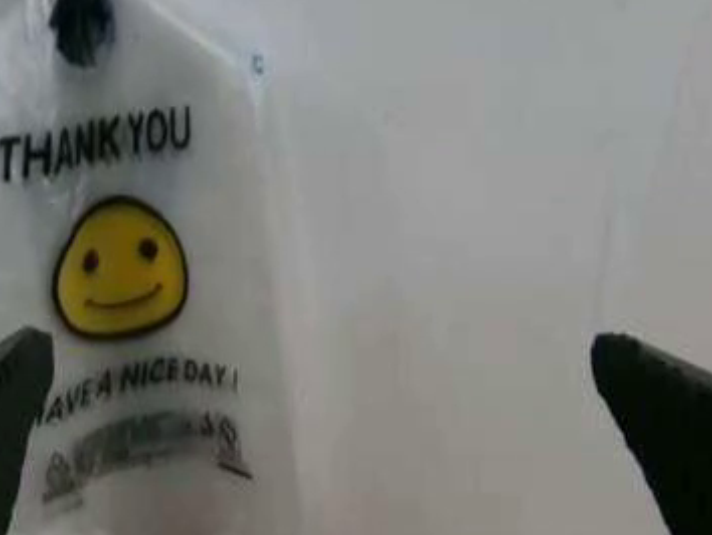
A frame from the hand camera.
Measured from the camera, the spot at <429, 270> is 550 millimetres away.
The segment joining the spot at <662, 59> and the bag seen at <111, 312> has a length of 448 millimetres.
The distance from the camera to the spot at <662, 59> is 536 millimetres.
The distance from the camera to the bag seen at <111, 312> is 514 millimetres.
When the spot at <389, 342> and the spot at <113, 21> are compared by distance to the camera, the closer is the spot at <113, 21>.
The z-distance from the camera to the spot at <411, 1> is 515 millimetres.
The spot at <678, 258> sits 564 millimetres from the camera.
